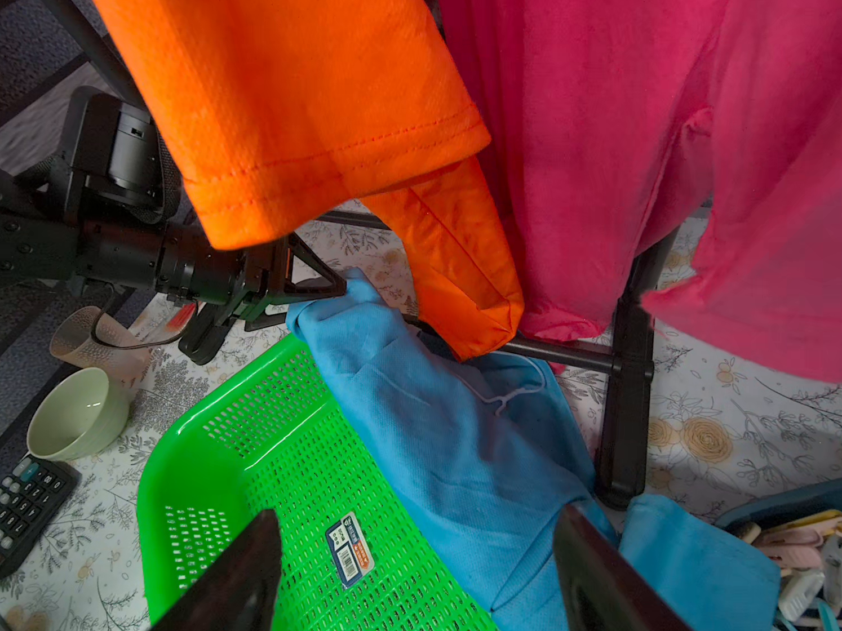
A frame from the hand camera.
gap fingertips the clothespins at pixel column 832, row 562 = 36.8 cm
